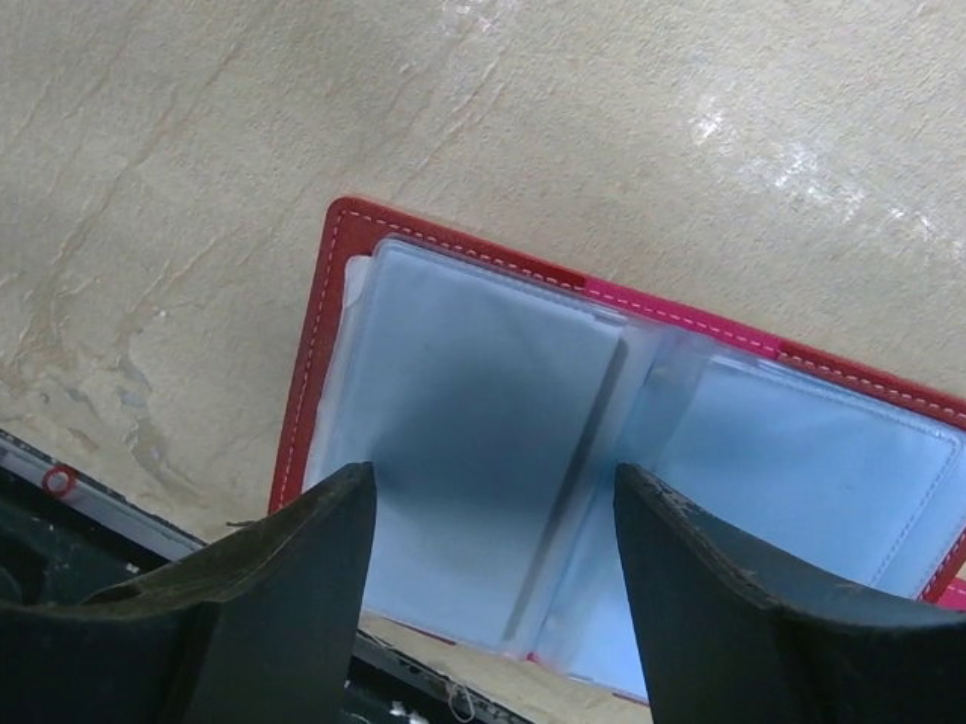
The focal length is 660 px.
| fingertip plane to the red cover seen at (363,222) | 4.0 centimetres |
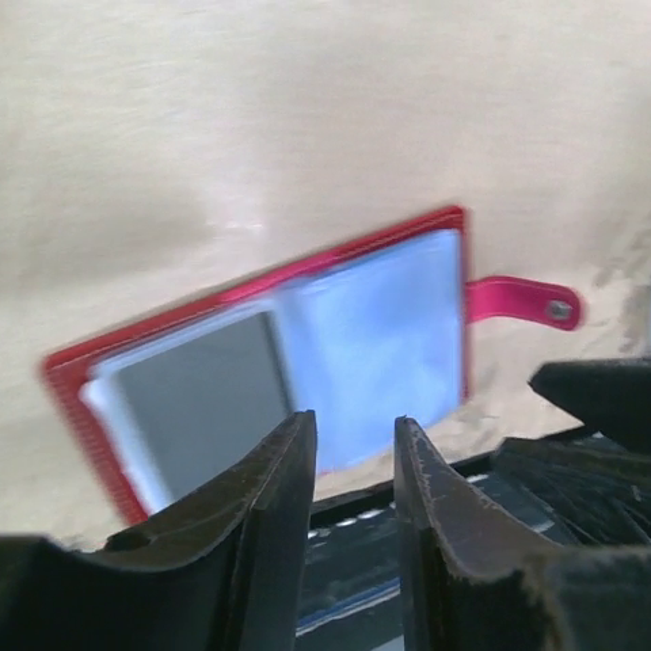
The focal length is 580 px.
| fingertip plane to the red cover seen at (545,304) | 9.8 centimetres |
